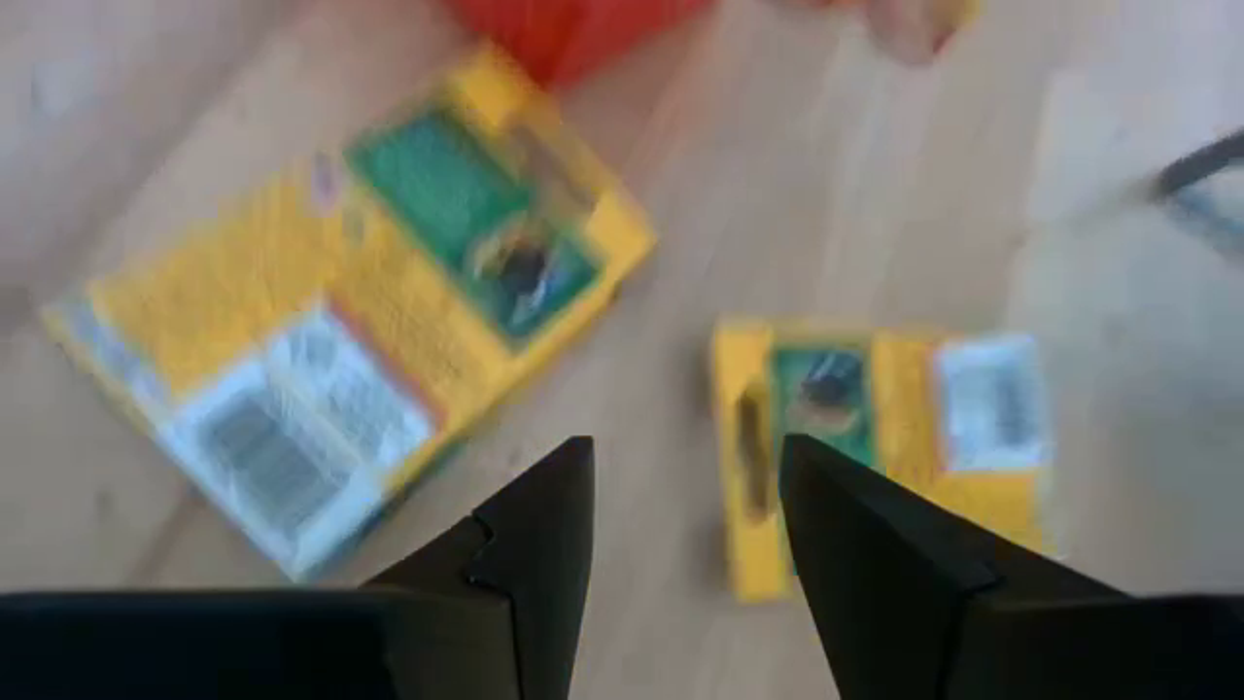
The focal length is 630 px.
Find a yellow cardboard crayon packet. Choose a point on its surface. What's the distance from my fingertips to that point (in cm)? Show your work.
Where the fingertips would meet: at (686, 461), depth ≈ 10.9 cm
Yellow cardboard crayon packet: at (308, 347), depth ≈ 13.3 cm
Ahead = object depth − fingertip depth = 13.3 − 10.9 = 2.4 cm
Right of the fingertips ≈ -7.8 cm
Down from the fingertips ≈ -2.0 cm
Total distance = √(ahead² + right² + down²) = √(2.4² + (-7.8)² + (-2.0)²) = 8.4 cm
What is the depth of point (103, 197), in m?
0.14
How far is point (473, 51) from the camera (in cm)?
17.8
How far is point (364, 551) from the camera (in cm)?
13.7
